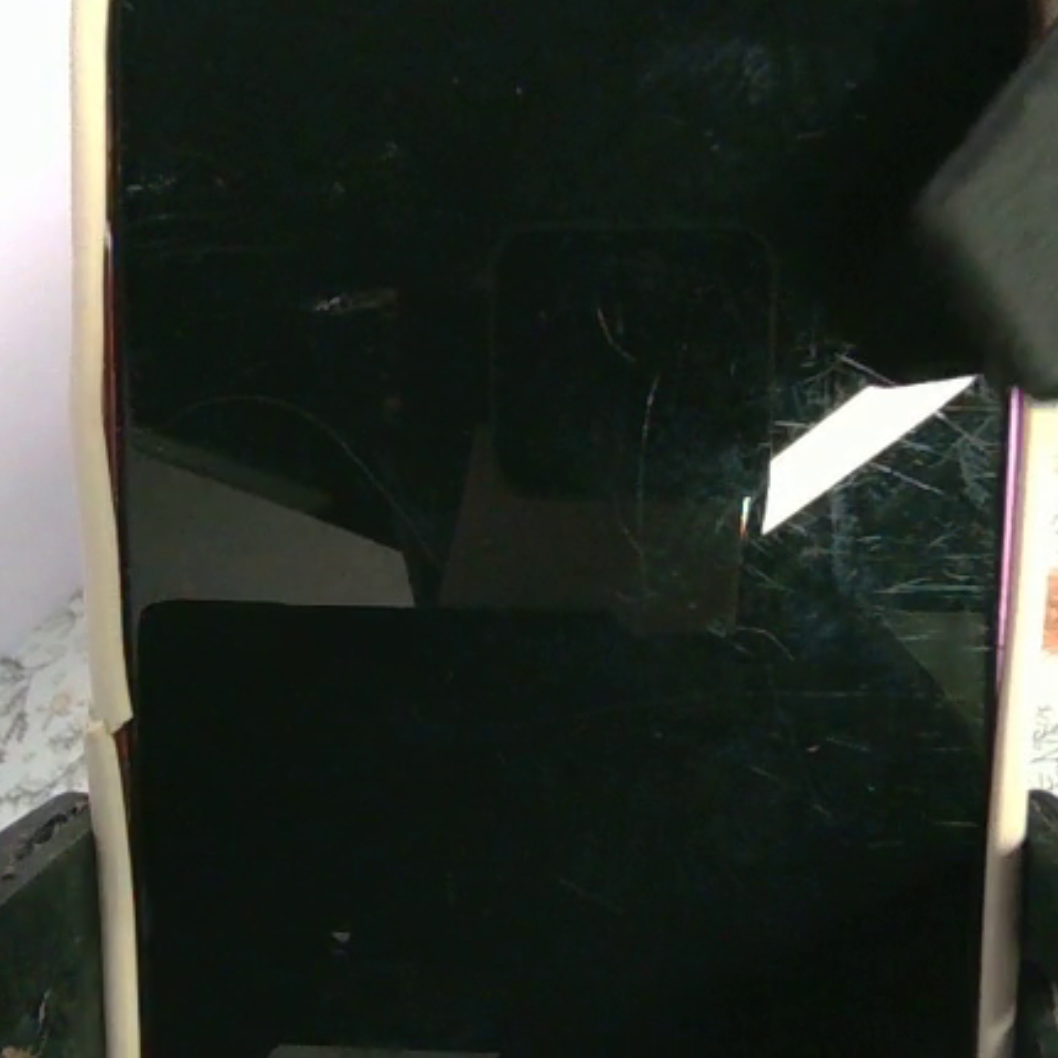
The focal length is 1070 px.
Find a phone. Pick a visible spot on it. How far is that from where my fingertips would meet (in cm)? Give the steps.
Where the fingertips would meet: pixel (556, 849), depth ≈ 9.5 cm
Phone: pixel (549, 424), depth ≈ 8.1 cm
Ahead = object depth - fingertip depth = 8.1 - 9.5 = -1.4 cm
Right of the fingertips ≈ -0.1 cm
Down from the fingertips ≈ -3.7 cm
Straight-line distance = √(ahead² + right² + down²) = √((-1.4)² + (-0.1)² + (-3.7)²) = 4.0 cm
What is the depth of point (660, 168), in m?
0.078
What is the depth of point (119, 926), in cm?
8.6
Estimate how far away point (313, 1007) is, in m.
0.087
